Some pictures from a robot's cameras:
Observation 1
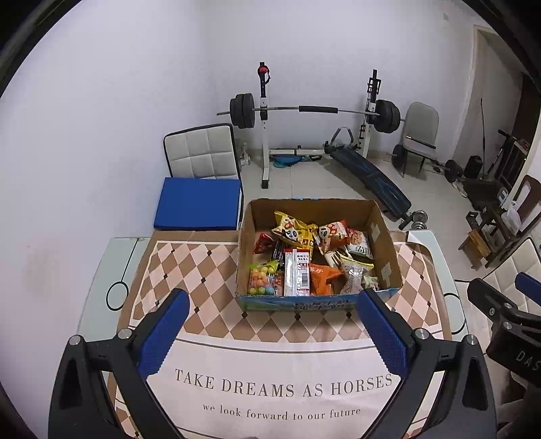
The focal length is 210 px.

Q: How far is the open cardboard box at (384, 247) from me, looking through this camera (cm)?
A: Maybe 44.7 centimeters.
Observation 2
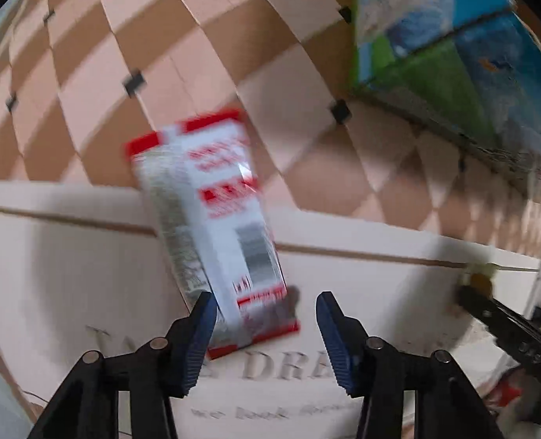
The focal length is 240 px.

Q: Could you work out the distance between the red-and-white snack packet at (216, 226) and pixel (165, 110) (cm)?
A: It's about 5.7 centimeters.
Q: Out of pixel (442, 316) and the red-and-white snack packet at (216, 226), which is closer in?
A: The red-and-white snack packet at (216, 226) is in front.
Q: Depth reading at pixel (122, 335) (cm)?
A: Roughly 10.4 centimeters from the viewpoint.
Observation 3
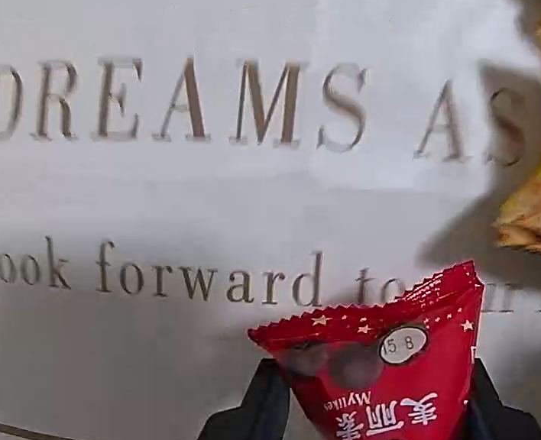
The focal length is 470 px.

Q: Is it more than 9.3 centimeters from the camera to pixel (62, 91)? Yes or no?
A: Yes.
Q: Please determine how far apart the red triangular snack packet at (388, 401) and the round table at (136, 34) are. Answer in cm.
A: Approximately 13.8 centimeters.
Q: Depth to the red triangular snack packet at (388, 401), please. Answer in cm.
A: Roughly 9.0 centimeters.
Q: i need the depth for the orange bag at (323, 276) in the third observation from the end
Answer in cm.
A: 43.6 centimeters from the camera.
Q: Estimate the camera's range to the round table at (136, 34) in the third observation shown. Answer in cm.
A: 15.1 centimeters from the camera.
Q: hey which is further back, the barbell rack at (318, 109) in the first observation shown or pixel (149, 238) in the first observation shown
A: The barbell rack at (318, 109) in the first observation shown is deeper.
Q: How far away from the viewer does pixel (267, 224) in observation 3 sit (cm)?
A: I'd say 15.5 centimeters.
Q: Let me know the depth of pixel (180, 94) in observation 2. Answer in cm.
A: 8.9 centimeters from the camera.
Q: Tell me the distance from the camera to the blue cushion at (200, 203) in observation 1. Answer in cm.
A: About 98.5 centimeters from the camera.
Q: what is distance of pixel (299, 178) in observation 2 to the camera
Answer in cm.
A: 10.5 centimeters, roughly.
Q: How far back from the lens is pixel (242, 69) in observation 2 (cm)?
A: Estimated at 9.1 centimeters.
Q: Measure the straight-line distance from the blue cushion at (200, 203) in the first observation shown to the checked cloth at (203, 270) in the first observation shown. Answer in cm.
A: Somewhere around 55.2 centimeters.
